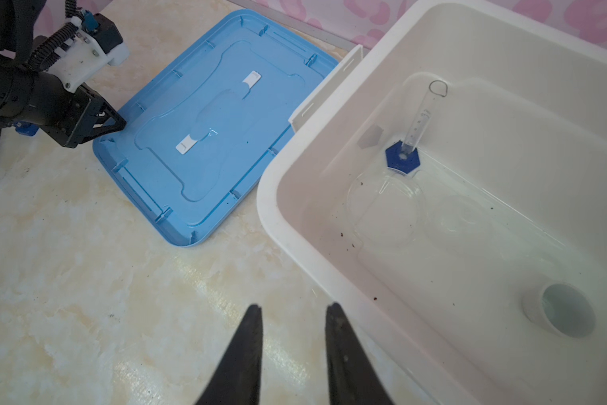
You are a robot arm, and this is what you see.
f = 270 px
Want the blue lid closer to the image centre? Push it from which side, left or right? left
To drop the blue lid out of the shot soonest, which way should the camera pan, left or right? right
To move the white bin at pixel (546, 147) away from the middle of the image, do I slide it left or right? right
